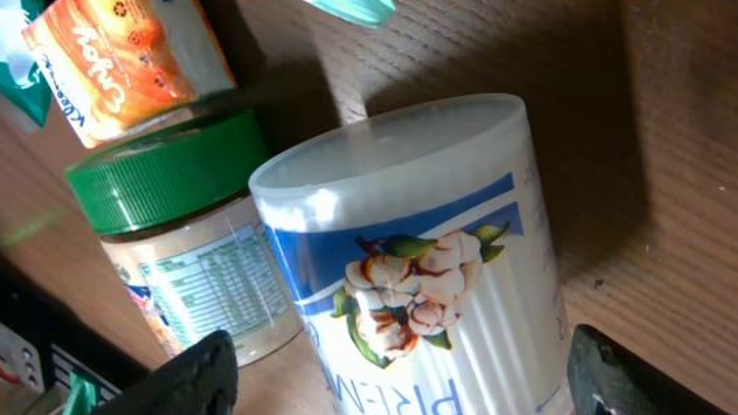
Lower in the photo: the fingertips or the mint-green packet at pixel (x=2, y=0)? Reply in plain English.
The fingertips are lower in the photo.
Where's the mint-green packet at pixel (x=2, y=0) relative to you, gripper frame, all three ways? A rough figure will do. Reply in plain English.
To get to the mint-green packet at pixel (x=2, y=0): 160 mm left, 72 mm up and 124 mm forward.
